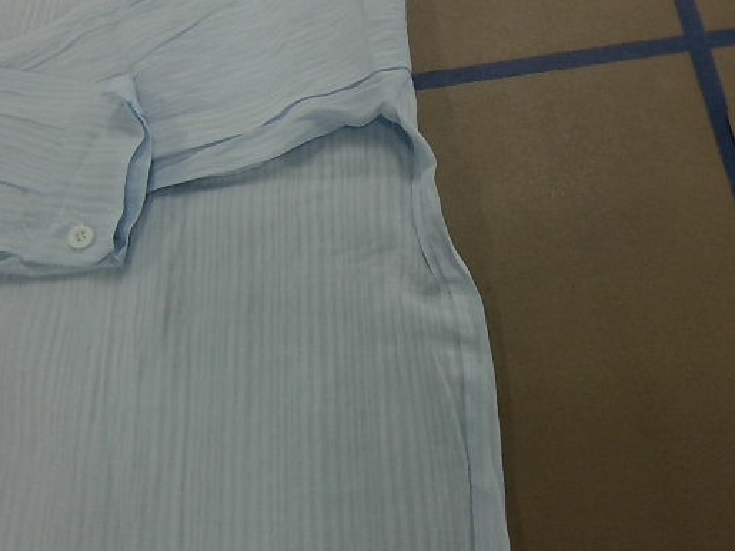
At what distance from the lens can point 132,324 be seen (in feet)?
1.00

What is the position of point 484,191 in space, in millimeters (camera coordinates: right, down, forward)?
(55, -39, 311)

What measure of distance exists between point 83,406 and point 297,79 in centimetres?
19.0

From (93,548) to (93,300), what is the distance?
11.1cm

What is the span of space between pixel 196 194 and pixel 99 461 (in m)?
0.13

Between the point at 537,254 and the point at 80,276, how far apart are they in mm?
216

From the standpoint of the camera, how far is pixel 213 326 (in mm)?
300

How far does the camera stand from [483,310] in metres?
0.28

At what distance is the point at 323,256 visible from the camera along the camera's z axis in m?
0.30

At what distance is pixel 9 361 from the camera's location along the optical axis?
306 millimetres

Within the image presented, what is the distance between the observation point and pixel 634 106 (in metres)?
0.32

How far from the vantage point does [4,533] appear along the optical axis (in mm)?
278

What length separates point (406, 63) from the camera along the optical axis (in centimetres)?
32.8

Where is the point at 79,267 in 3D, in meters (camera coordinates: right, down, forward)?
(-0.138, -0.004, 0.318)

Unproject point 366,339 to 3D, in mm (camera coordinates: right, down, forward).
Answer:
(-1, 28, 289)

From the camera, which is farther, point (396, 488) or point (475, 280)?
point (475, 280)

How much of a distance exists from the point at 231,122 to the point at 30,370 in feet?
0.50

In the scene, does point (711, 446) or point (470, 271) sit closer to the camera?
point (711, 446)

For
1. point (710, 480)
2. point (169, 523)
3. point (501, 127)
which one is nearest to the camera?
point (710, 480)

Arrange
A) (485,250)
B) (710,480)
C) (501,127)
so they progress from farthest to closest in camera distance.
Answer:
(501,127) > (485,250) > (710,480)

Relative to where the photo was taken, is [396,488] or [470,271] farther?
[470,271]

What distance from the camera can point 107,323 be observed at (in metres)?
0.31

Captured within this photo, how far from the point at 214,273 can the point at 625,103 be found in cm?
21.2
